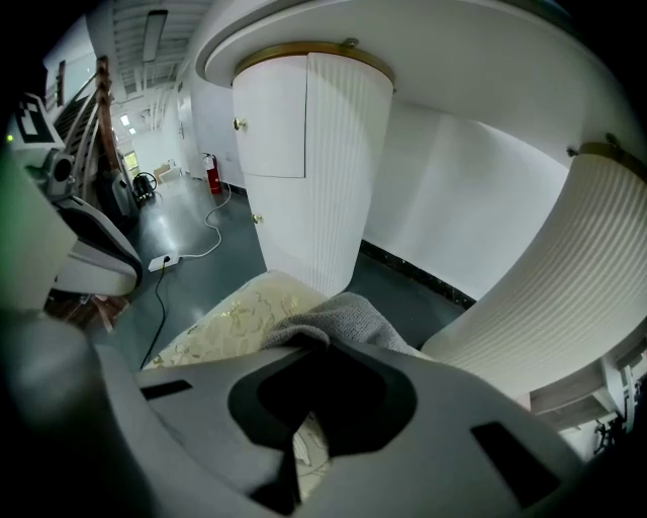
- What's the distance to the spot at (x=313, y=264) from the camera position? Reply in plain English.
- Roughly 45.4 centimetres.
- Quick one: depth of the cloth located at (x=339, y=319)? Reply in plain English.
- I'd estimate 11.6 centimetres.
